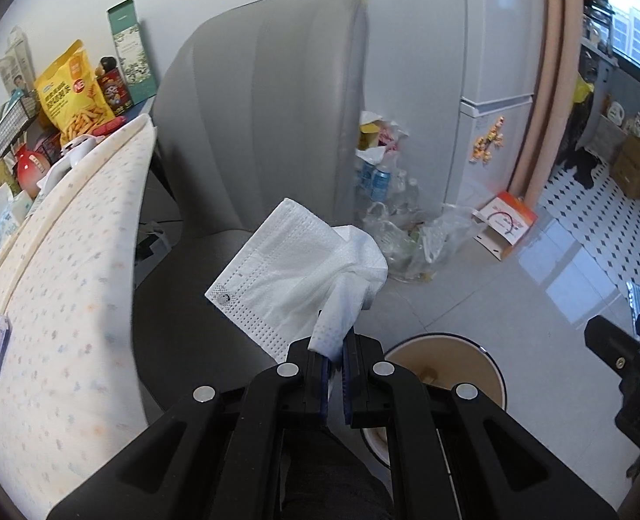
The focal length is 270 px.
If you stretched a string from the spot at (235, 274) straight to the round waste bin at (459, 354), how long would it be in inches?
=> 17.3 inches
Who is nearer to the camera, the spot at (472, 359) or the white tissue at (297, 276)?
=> the white tissue at (297, 276)
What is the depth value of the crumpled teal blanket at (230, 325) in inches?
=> not visible
